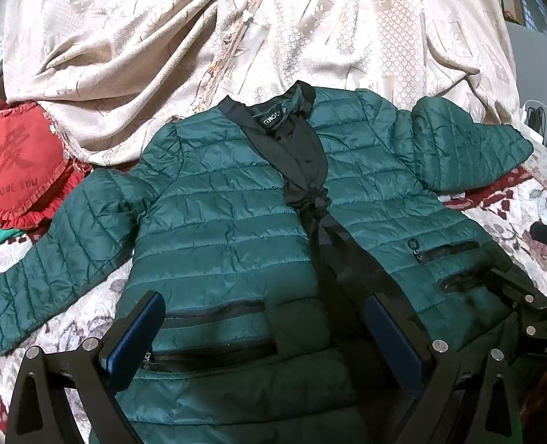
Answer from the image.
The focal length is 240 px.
Depth to the point at (66, 186), please. Measure in millimetres. Just the number.
=> 375
Need to know the nearer one: the point at (155, 240) or the point at (302, 432).
=> point at (302, 432)
How far off is the point at (127, 407) from whoever took this picture, in millimetres? Just the number.
=> 111
Which of the point at (456, 202) or the point at (322, 413) is the shorter distance from the camera?
=> point at (322, 413)
what depth is the point at (361, 172) at
Measure in millimetres. Just the number.
=> 346
Say how far the point at (361, 172) is from the point at (155, 240). Measure in millimetres. Just the number.
=> 305
